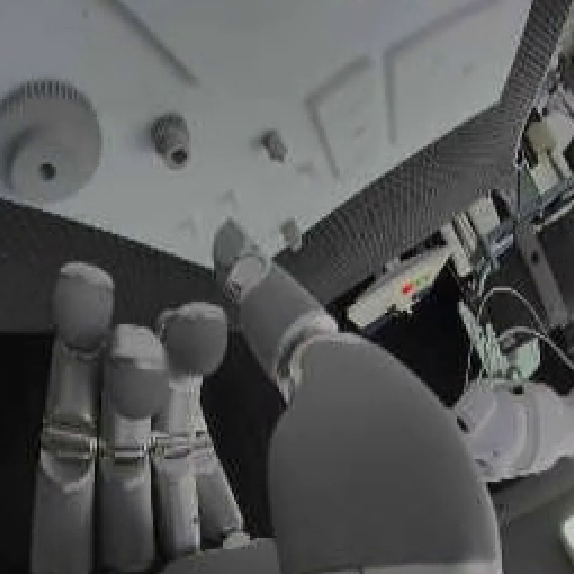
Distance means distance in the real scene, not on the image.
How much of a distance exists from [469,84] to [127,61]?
29.4cm

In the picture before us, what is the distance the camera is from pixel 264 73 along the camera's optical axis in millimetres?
171

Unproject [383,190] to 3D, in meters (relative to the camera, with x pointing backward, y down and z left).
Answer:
(-0.395, -0.105, -0.128)

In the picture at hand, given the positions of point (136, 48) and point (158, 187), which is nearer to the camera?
point (136, 48)

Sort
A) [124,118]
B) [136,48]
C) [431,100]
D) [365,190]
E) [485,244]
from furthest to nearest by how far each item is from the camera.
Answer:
[485,244] > [365,190] > [431,100] > [124,118] > [136,48]

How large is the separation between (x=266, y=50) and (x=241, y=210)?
13.4cm

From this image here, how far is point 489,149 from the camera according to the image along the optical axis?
16.62 inches

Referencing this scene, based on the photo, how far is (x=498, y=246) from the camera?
1129 mm

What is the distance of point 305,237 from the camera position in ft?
1.317

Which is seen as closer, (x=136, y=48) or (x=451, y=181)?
(x=136, y=48)

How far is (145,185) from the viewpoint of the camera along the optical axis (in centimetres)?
19.3

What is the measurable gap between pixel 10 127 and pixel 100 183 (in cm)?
7.0

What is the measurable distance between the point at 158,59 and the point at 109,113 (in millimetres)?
35

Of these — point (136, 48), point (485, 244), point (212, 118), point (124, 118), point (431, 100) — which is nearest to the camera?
point (136, 48)

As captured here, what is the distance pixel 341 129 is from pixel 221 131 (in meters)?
0.100

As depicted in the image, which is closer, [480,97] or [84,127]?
[84,127]

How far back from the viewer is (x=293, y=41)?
160 millimetres

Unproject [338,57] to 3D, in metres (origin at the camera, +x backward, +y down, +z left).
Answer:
(-0.184, -0.121, -0.036)

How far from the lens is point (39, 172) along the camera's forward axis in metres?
0.113

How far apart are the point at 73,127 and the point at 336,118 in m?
0.179

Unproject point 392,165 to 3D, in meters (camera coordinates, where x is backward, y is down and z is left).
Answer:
(-0.341, -0.115, -0.122)

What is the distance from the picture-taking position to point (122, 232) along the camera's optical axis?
21.3 centimetres

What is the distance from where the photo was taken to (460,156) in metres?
0.403
